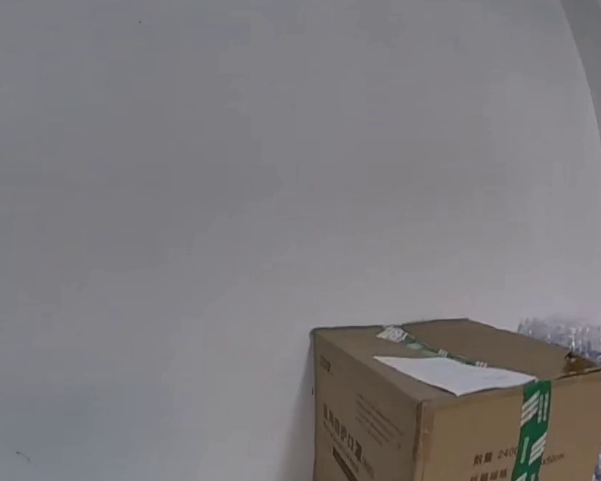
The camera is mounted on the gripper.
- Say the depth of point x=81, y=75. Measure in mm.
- Roughly 1047 mm.
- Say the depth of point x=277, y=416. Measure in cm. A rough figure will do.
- Roughly 114 cm.
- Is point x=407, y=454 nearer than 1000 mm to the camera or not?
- Yes.
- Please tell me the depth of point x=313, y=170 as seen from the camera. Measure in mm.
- Depth: 1200 mm.
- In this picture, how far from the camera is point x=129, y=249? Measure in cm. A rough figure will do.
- Point x=129, y=249 sits about 105 cm away.
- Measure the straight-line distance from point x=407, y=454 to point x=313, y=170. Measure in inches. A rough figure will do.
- That's roughly 32 in.
